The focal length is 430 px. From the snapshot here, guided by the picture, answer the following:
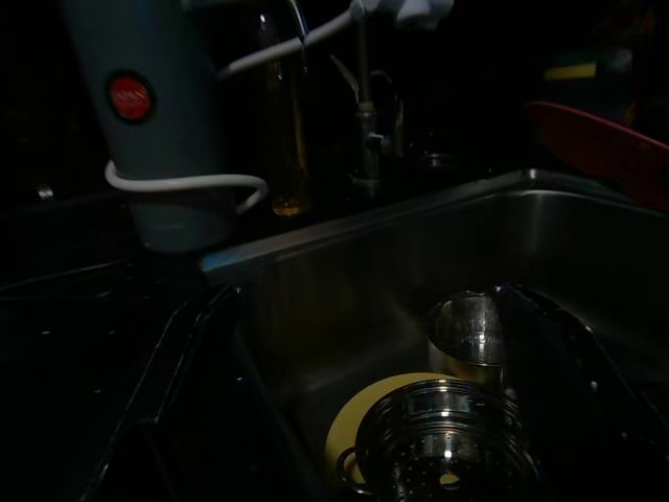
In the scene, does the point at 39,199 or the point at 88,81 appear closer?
the point at 88,81

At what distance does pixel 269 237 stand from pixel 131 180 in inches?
6.12

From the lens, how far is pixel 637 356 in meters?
0.516

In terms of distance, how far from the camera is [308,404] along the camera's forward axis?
49.6 centimetres

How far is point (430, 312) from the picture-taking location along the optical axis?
22.76 inches

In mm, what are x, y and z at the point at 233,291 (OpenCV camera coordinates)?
(-23, 11, 98)

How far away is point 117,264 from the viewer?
17.31 inches

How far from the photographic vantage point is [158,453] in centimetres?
6.3

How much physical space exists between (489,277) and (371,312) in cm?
19.5

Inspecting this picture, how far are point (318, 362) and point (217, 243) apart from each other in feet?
0.627

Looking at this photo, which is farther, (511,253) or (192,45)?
(511,253)

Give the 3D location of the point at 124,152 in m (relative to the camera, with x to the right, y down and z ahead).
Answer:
(-0.198, -0.088, 0.409)

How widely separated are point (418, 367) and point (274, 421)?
1.069ft

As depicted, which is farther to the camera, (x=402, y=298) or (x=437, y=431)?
(x=402, y=298)

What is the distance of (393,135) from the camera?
0.530 metres

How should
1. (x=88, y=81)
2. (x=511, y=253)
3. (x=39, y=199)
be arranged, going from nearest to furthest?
(x=88, y=81), (x=39, y=199), (x=511, y=253)

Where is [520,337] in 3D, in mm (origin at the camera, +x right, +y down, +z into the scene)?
(41, 20, 93)

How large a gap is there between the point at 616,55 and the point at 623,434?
0.803 metres

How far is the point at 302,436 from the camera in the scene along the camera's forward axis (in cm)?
45.8

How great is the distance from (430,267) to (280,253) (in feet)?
0.684

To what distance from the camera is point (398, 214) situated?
54.7 cm

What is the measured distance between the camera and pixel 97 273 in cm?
42.6

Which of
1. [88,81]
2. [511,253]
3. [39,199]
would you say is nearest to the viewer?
[88,81]
